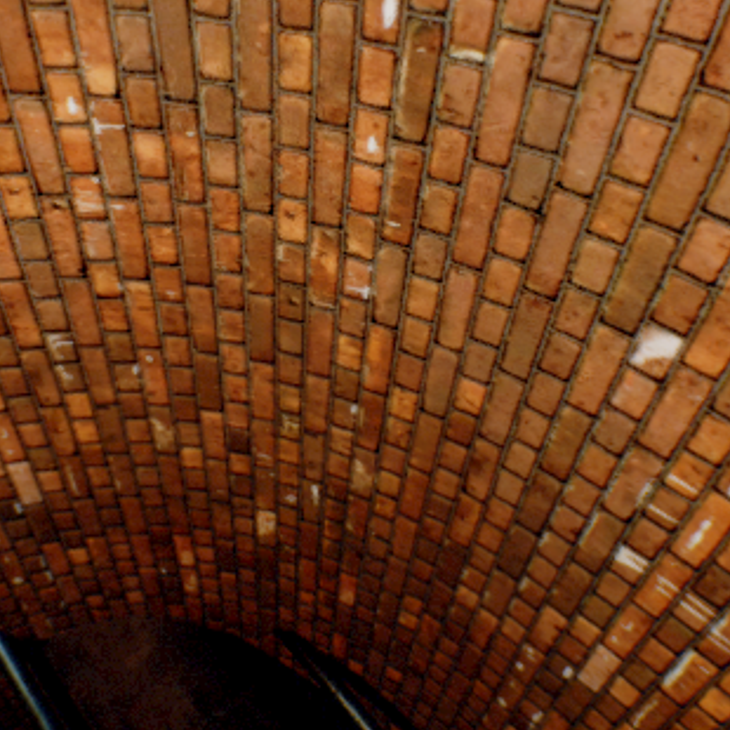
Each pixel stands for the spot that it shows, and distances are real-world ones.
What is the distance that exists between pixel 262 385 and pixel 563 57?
1.49 m

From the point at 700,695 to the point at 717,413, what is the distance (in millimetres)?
1098

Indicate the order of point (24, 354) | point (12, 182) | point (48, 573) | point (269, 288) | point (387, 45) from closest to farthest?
1. point (387, 45)
2. point (12, 182)
3. point (269, 288)
4. point (24, 354)
5. point (48, 573)

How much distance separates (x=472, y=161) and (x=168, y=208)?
835mm

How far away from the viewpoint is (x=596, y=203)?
157cm

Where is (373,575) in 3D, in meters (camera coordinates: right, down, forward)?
(0.02, 0.83, 3.31)

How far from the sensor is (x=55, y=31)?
1.55m

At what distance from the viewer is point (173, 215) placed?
1.98m

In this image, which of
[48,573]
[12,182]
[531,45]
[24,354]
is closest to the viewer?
[531,45]

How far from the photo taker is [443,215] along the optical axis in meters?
1.78

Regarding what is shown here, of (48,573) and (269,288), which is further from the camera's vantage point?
(48,573)

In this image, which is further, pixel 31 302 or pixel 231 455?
pixel 231 455

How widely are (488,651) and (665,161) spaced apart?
7.57 ft

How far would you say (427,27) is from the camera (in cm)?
143

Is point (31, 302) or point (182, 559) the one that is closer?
point (31, 302)

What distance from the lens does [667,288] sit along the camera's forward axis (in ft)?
5.33

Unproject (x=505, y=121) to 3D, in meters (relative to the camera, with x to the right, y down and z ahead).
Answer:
(0.29, -0.51, 1.53)

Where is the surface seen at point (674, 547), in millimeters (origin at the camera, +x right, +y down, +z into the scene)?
(797, 447, 2141)

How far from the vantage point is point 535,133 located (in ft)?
5.00

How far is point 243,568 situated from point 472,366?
194cm

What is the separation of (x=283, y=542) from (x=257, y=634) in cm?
107

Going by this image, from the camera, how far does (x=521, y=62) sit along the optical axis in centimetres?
142

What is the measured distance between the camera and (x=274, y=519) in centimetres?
321
